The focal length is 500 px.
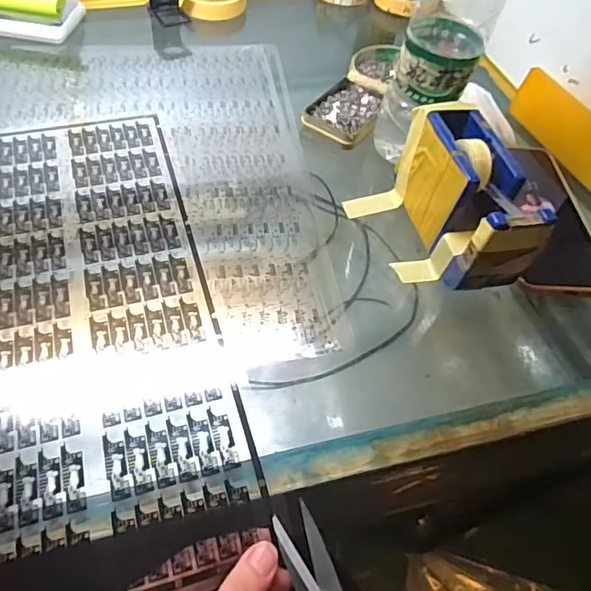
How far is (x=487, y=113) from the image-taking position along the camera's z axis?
511mm

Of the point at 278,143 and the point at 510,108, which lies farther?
the point at 510,108

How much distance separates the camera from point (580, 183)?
1.644 feet

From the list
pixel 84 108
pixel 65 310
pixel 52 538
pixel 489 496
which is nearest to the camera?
pixel 52 538

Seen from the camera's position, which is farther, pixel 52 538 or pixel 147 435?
pixel 147 435

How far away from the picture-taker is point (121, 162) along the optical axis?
17.24 inches

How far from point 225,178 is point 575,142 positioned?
1.080ft

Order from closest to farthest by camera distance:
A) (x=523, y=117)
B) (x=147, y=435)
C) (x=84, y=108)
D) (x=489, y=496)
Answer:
(x=147, y=435) → (x=84, y=108) → (x=523, y=117) → (x=489, y=496)

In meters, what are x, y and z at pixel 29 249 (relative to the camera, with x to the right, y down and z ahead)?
(-0.206, -0.036, 0.368)

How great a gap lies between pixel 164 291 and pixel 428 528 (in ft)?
3.039

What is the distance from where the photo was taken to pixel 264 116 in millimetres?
503

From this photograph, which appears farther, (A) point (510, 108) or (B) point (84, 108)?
(A) point (510, 108)

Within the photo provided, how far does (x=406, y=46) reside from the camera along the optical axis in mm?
405

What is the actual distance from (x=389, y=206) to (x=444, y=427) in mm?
191

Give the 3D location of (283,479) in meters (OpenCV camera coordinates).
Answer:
(-0.009, 0.108, 0.310)

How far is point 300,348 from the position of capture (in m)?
0.356

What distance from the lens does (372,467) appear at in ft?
1.067

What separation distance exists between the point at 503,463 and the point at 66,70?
110.3 cm

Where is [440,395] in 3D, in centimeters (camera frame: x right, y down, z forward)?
(14.5, 10.0, 54.9)

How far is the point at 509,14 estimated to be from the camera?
1.897ft

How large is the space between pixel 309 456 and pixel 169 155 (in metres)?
0.289

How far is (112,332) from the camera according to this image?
34.0 centimetres

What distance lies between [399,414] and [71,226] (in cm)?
36.8
